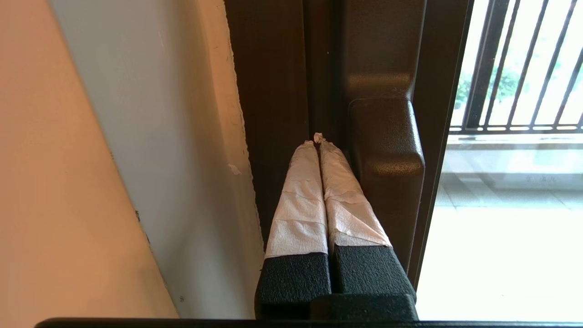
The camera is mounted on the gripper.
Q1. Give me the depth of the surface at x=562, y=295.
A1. 1.17 metres

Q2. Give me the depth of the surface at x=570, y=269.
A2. 1.26 metres

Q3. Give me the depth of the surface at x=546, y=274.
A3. 1.25 metres

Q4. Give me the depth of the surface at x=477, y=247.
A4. 1.41 metres

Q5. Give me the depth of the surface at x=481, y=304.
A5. 1.17 metres

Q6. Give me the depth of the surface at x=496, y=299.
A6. 1.18 metres

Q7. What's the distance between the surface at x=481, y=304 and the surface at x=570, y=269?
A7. 0.47 metres

